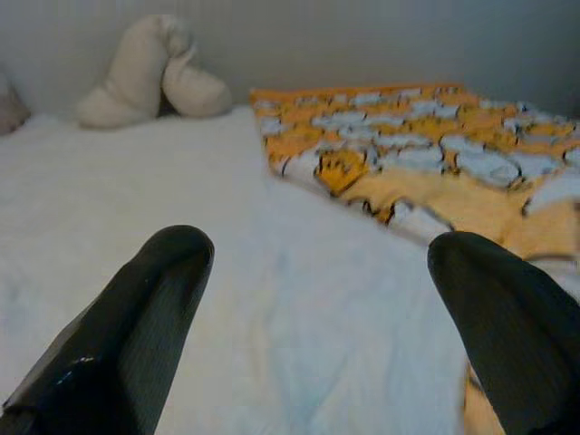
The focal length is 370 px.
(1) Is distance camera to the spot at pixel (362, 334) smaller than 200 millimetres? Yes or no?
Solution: No
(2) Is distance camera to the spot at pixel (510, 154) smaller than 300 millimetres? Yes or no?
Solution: No
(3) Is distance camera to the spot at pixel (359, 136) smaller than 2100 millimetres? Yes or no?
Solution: Yes
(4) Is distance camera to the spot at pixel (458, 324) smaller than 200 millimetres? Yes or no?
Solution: Yes
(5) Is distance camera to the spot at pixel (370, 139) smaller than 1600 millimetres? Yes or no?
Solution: Yes
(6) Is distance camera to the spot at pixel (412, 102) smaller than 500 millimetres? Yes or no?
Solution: No
